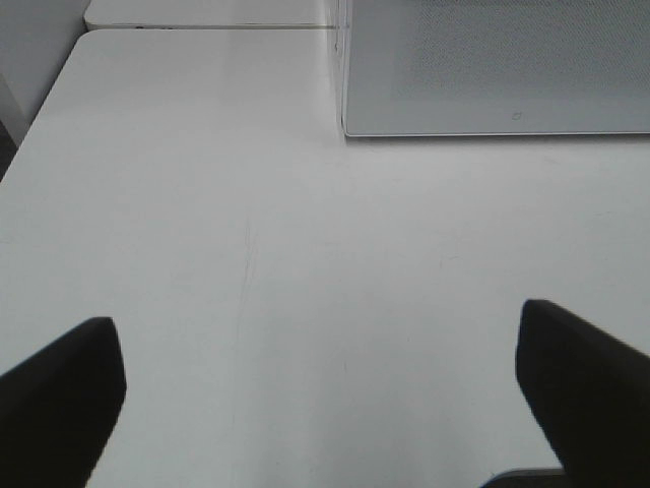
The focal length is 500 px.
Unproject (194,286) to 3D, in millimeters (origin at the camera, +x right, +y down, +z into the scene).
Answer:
(-109, 55, 427)

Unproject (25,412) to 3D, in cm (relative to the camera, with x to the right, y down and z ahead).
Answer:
(-5.0, 3.2, 8.4)

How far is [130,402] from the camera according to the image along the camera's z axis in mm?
364

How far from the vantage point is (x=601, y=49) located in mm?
464

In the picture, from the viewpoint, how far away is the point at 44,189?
1.634 ft

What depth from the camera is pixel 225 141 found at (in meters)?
0.55

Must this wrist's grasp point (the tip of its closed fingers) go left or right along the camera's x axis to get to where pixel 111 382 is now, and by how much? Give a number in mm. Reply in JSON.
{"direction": "left", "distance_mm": 48}

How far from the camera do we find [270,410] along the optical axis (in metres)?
0.36

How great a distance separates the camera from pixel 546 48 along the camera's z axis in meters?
0.46

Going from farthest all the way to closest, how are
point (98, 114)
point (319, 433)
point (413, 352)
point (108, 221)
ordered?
point (98, 114), point (108, 221), point (413, 352), point (319, 433)

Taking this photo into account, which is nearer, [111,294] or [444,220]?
[111,294]

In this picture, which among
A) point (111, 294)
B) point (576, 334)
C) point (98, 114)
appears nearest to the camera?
point (576, 334)

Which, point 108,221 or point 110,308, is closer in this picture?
point 110,308

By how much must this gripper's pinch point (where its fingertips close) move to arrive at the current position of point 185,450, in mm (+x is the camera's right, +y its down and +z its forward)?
(-93, 123, 222)

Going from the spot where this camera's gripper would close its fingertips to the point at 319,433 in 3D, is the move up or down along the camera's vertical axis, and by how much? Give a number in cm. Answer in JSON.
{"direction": "down", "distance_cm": 11.5}

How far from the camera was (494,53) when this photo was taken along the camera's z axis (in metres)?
0.47

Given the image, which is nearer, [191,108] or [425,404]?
[425,404]

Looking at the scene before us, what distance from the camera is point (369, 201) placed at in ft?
1.61

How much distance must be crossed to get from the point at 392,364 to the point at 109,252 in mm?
265

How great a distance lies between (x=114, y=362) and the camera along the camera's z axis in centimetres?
11.7

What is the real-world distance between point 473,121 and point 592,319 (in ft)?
0.74

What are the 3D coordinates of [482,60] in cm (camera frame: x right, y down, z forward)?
(14.9, -15.0, 47.0)

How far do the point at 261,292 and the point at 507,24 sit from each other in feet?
1.04

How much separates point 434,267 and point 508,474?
166 millimetres

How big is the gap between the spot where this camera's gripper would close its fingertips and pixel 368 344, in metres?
0.28

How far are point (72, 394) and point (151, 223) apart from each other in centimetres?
39.0

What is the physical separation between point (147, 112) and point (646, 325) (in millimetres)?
533
